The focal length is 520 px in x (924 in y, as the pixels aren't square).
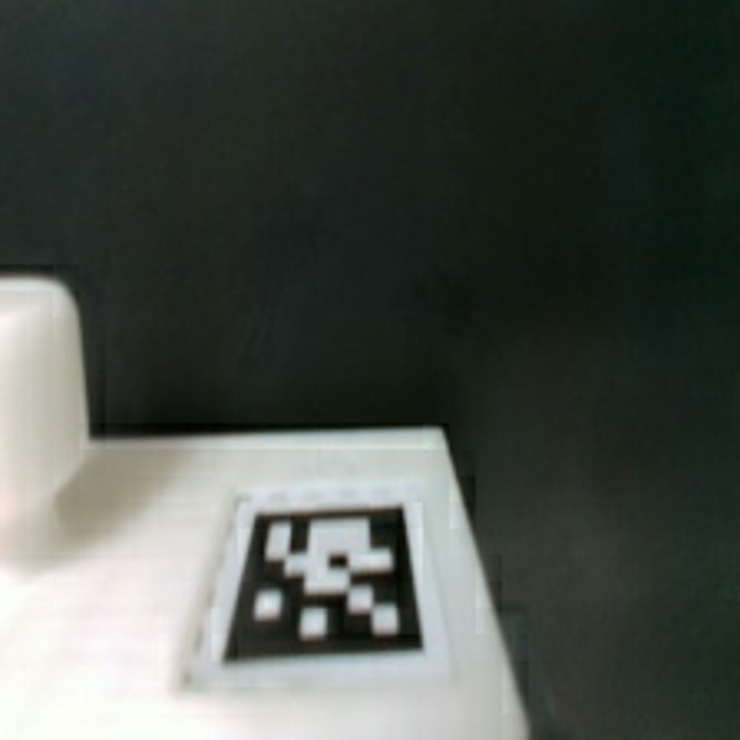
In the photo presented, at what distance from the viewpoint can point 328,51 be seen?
0.08m

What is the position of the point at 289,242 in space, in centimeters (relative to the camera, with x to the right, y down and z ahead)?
(-1.5, -1.2, 8.8)

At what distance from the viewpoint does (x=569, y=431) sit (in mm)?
99

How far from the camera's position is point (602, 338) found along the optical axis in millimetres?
97

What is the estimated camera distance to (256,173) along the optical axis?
3.38 inches

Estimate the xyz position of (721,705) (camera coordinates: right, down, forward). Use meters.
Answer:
(0.075, 0.042, 0.113)

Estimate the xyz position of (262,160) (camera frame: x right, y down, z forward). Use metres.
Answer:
(-0.018, -0.019, 0.086)

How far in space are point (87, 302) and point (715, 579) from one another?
0.12m

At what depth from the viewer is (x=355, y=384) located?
3.66 inches

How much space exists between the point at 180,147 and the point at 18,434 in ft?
0.11

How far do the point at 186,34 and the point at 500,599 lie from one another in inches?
3.14

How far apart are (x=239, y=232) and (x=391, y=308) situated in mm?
27

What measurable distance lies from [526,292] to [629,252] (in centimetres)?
1.9

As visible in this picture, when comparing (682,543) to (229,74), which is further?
(682,543)

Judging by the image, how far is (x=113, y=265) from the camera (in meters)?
0.09

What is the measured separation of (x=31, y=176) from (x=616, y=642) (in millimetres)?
117

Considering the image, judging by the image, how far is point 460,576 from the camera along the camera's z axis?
0.06 meters

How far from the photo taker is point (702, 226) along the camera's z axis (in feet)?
0.31

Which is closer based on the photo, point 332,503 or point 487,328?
point 332,503

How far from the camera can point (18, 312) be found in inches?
2.43
